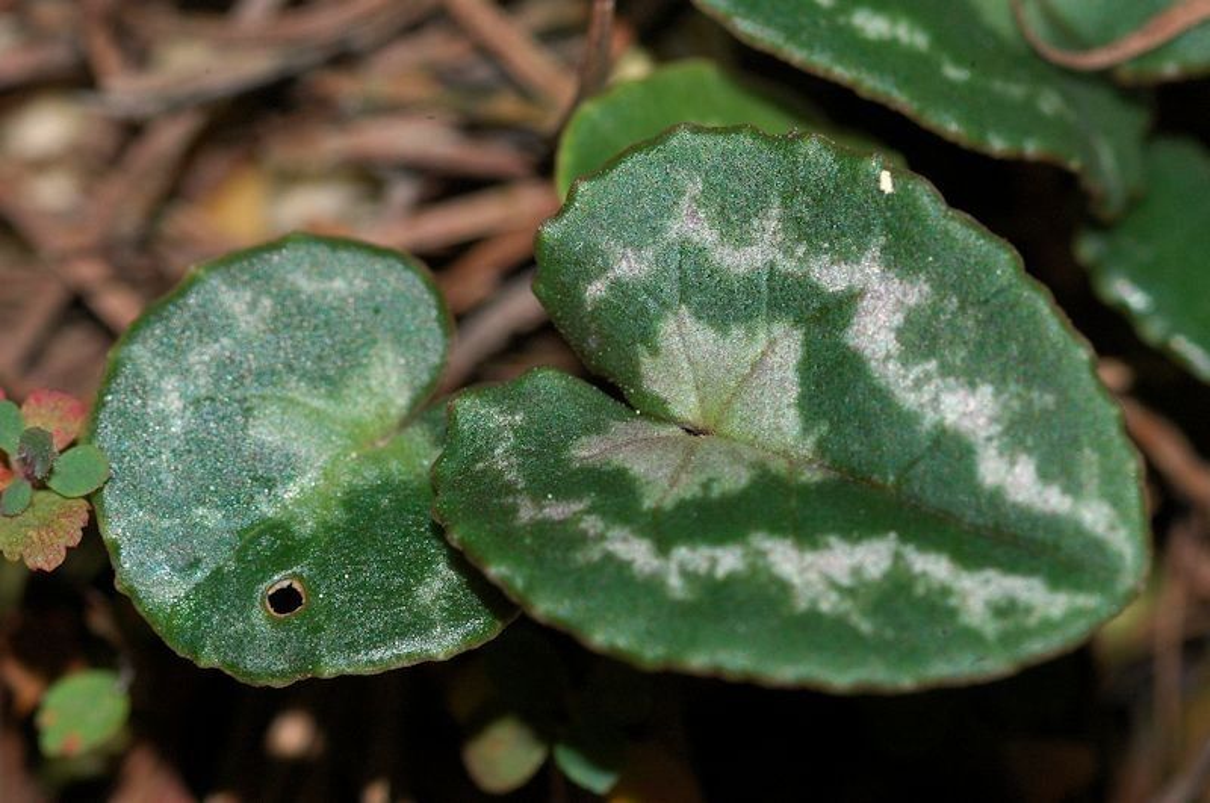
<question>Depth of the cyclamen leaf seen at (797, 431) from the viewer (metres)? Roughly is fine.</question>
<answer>0.12</answer>
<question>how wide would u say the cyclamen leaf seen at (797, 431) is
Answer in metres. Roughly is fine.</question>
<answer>0.04</answer>
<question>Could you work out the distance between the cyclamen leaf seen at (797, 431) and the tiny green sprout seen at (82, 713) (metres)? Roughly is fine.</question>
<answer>0.06</answer>
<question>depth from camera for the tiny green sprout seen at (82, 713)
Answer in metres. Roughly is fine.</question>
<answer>0.14</answer>
